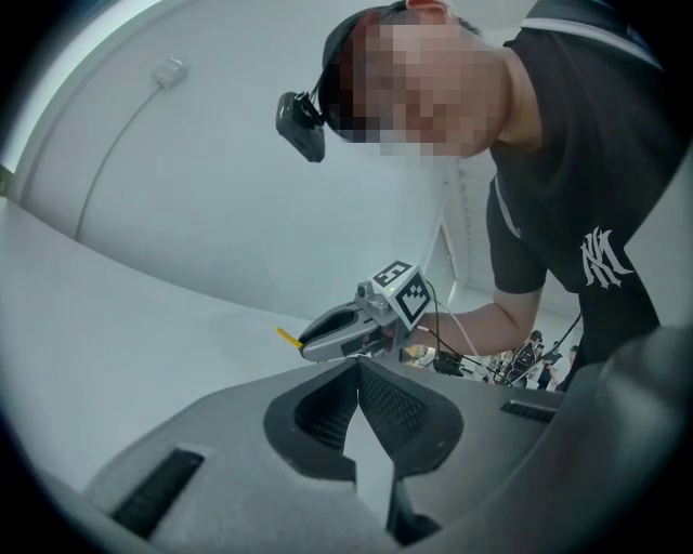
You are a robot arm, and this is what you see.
Input: Tell me the distance from the camera to point <327, 174>. Tell me briefly.
Output: About 615 mm.
Input: Tell me the distance from the camera to point <330, 210>. Tell me briefly.
Output: About 671 mm.
Input: Tell me the distance from the camera to point <366, 311>. Tell me briefly.
Output: About 240 mm.
Input: Tell me the distance from the camera to point <487, 275>. Tell me briefly.
Output: About 3152 mm.
Input: Tell me the distance from the camera to point <458, 298>. Tell me briefly.
Output: About 4205 mm.
Input: Tell me the distance from the camera to point <335, 354>. Tell me briefly.
Output: About 198 mm.
